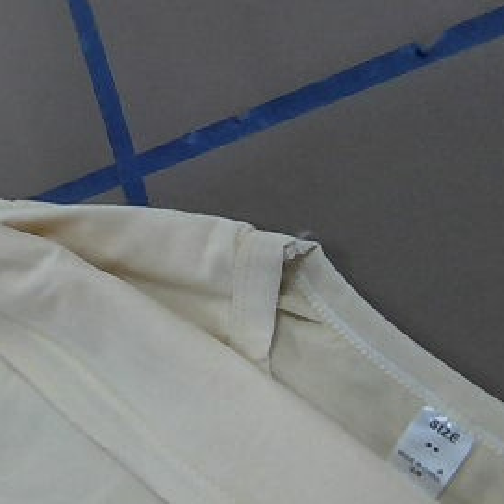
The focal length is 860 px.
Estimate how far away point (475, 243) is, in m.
0.300
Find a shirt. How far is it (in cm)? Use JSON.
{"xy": [95, 404], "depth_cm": 35.1}
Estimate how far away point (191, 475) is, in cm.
32.8
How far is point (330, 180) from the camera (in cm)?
32.3
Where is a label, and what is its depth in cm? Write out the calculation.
Location: (432, 449)
Opposite edges: (410, 476), (453, 423)
Span in the image = sqrt((453 - 410)^2 + (476 - 423)^2) = 68 px
Real span ≈ 2.4 cm
Distance from the camera = focal length * real span / span in the image = 860 * 2.4 / 68 = 30.4 cm
